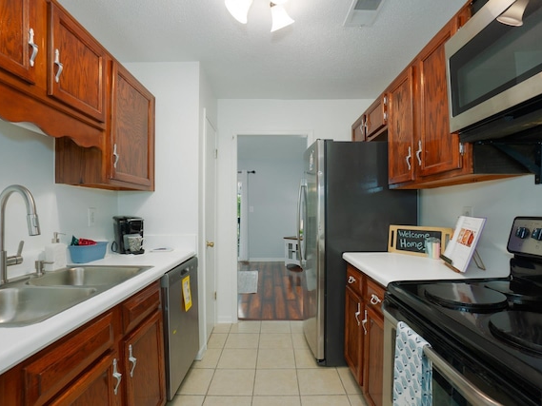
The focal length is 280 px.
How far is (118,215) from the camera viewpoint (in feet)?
7.25

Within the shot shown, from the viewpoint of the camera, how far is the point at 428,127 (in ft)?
4.96

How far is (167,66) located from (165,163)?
2.58ft

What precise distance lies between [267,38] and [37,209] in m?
1.74

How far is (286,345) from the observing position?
2400mm

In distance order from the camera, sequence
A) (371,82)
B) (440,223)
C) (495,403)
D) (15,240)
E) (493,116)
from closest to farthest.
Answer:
(495,403) → (493,116) → (15,240) → (440,223) → (371,82)

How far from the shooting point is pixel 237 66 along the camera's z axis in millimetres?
2286

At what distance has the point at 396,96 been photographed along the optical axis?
1889 millimetres

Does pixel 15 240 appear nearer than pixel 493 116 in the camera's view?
No

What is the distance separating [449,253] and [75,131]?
2031 millimetres

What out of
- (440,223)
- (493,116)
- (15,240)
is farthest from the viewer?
(440,223)

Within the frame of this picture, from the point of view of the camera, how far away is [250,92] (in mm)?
2808

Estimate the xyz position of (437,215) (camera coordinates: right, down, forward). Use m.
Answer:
(1.19, 0.09, 1.93)

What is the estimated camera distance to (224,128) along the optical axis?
298cm

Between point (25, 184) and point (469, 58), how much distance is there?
7.02ft

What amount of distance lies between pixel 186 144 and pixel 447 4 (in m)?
1.93

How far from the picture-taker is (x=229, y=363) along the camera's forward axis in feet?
7.02

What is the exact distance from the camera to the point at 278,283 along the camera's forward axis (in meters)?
4.28

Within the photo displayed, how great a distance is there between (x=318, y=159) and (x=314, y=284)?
955 millimetres

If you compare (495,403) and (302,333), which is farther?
(302,333)

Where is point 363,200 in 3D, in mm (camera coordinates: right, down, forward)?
(693, -21, 2047)

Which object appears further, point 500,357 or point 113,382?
point 113,382

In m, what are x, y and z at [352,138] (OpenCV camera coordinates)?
(0.86, -0.68, 2.88)
